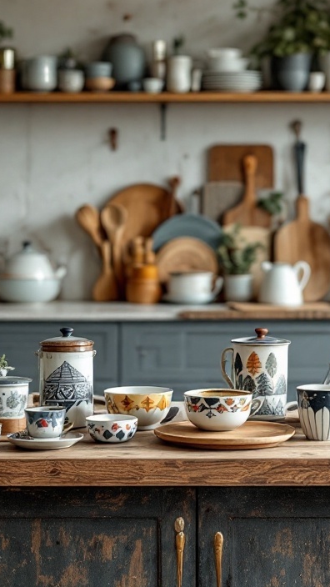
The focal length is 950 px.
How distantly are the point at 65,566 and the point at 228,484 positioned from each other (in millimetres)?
378

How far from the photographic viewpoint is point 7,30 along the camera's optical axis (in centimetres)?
481

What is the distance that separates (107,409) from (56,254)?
2.93 meters

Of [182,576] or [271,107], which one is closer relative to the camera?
[182,576]

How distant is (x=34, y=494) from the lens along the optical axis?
1908mm

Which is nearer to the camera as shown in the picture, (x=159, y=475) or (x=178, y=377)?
(x=159, y=475)

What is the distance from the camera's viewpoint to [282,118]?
4857 mm

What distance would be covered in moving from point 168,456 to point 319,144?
332cm

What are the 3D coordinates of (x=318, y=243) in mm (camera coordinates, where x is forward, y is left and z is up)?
(4861, -788, 254)

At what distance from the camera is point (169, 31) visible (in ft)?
15.9

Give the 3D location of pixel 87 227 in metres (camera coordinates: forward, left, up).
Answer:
(4.86, 0.40, 0.34)

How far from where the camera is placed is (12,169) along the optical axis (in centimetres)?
491

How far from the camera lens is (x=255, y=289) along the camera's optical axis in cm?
484

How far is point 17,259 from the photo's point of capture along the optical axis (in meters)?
4.67

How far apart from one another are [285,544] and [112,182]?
3.22 meters

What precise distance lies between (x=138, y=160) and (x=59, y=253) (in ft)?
2.07

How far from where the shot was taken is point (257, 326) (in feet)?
13.8

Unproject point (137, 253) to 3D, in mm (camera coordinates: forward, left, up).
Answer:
(4737, 139, 197)

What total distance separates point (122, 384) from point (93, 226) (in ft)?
3.35

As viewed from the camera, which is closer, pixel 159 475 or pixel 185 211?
pixel 159 475

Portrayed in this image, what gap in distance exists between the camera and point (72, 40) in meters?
4.86
